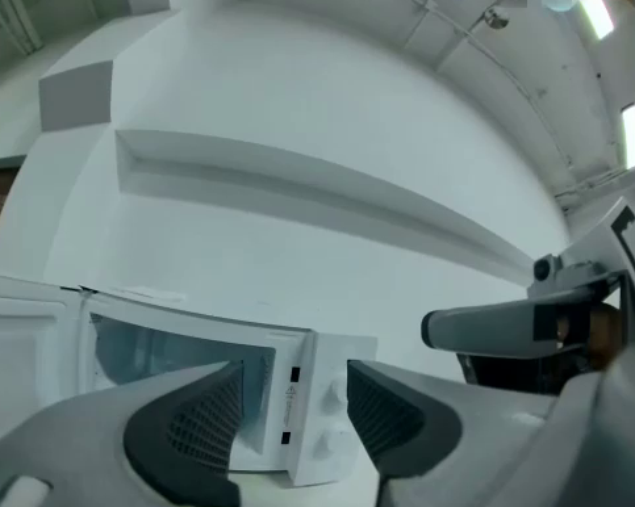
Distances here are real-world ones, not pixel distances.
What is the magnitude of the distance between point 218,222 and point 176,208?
0.157 m

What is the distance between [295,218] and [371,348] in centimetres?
52.2

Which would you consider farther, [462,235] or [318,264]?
[462,235]

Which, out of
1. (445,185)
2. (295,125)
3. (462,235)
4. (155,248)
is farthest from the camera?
(462,235)

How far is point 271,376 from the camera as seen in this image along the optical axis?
0.794 feet

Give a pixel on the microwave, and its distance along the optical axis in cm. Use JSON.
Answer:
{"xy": [306, 394], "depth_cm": 22.5}

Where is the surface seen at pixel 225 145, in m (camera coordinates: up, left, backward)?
(0.335, 0.274, -0.530)

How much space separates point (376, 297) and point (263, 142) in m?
0.648

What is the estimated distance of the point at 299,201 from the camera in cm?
70.8

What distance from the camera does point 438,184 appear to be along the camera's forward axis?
752 mm

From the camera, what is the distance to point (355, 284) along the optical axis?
702mm

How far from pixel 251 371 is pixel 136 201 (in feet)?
2.258

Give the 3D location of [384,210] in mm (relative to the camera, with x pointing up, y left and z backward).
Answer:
(185, -288, -829)

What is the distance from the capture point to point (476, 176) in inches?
36.31

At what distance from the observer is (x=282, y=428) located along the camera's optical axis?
0.221m

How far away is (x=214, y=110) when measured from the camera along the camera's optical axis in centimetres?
51.3

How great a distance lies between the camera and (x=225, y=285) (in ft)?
1.838
